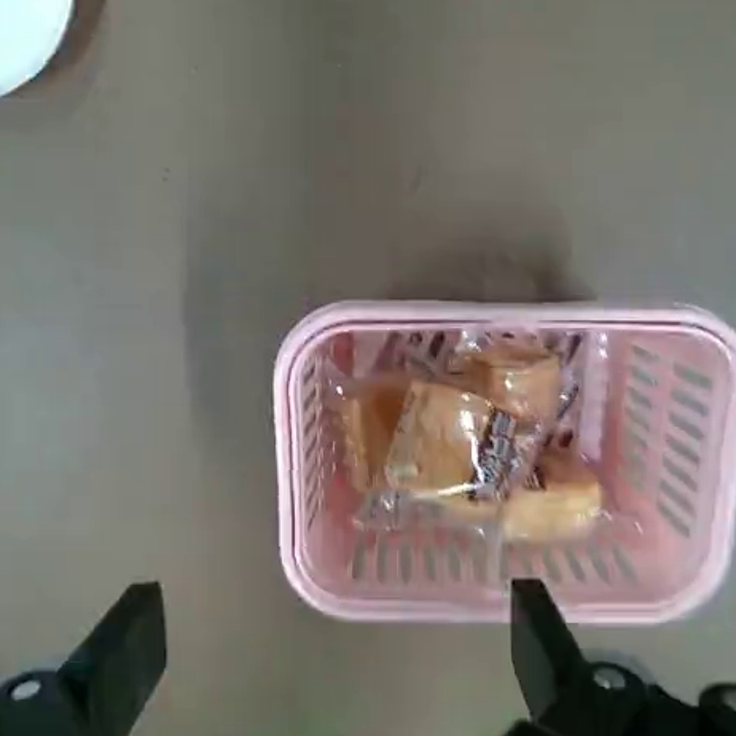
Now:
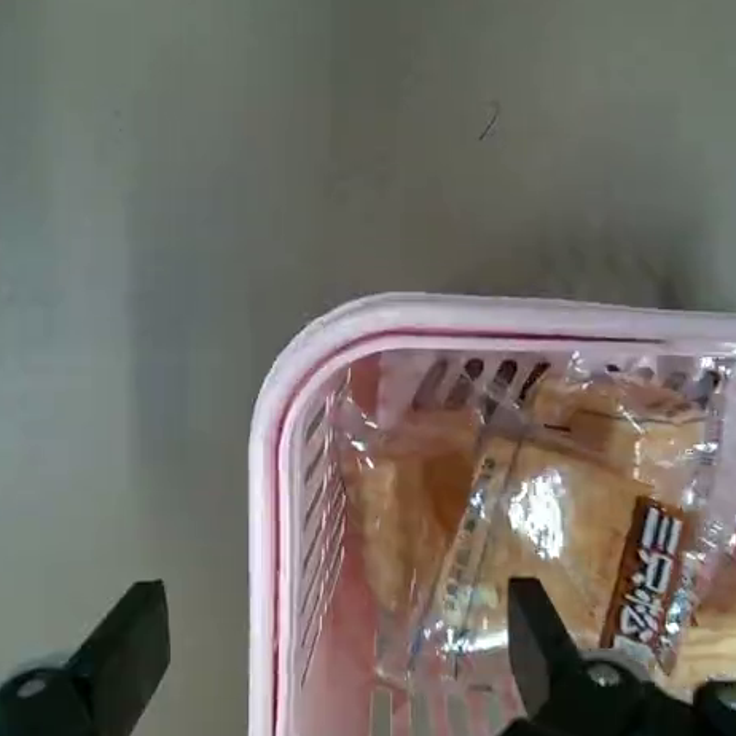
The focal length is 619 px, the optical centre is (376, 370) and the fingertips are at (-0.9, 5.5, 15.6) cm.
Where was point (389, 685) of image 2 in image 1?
[363, 532]
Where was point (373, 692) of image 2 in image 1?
[354, 539]
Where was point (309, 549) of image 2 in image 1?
[309, 448]
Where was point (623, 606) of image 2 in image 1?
[480, 466]
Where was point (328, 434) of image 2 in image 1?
[318, 382]
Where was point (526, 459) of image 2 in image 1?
[433, 392]
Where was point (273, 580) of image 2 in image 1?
[289, 461]
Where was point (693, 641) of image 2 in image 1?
[546, 499]
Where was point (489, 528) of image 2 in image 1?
[412, 433]
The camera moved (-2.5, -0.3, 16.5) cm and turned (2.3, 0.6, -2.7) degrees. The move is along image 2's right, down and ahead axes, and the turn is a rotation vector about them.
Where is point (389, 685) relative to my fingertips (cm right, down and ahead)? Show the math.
In image 1: (363, 532)
Lens distortion: small
With the camera's turn undone = (363, 532) rotated by (-2.3, -0.6, 2.7) degrees = (348, 558)
Disparity in y = 558 - 685 = -127 px
Pixels from centre = 558 - 370 = 188 px
Depth = (focal length * move down - pixels from centre * move ahead) / disparity = (619 * (-0.3) - 188 * 16.5) / (-127) = (-185.7 - 3102) / (-127) = -3287.7 / (-127) = 25.9 cm
Right of the camera = (x - centre x) * depth / focal length = (389 - 376) * 25.9 / 619 = 0.5 cm
Down from the camera = (y - centre y) * depth / focal length = (685 - 370) * 25.9 / 619 = 13.2 cm
From the fingertips = (right, down, depth) - fingertips = (0.5, 13.2, 25.9) - (-0.9, 5.5, 15.6) = (1.4, 7.7, 10.3) cm
Would the fingertips close on that exact spot? no
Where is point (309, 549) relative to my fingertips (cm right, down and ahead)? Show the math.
In image 1: (309, 448)
Lens distortion: small
With the camera's turn undone = (309, 448) rotated by (-2.3, -0.6, 2.7) degrees = (298, 470)
Disparity in y = 470 - 549 = -79 px
Pixels from centre = 470 - 370 = 100 px
Depth = (focal length * move down - pixels from centre * move ahead) / disparity = (619 * (-0.3) - 100 * 16.5) / (-79) = (-185.7 - 1650) / (-79) = -1835.7 / (-79) = 23.2 cm
Right of the camera = (x - centre x) * depth / focal length = (309 - 376) * 23.2 / 619 = -2.5 cm
Down from the camera = (y - centre y) * depth / focal length = (549 - 370) * 23.2 / 619 = 6.7 cm
From the fingertips = (right, down, depth) - fingertips = (-2.5, 6.7, 23.2) - (-0.9, 5.5, 15.6) = (-1.6, 1.2, 7.6) cm
Would the fingertips close on that exact spot? no
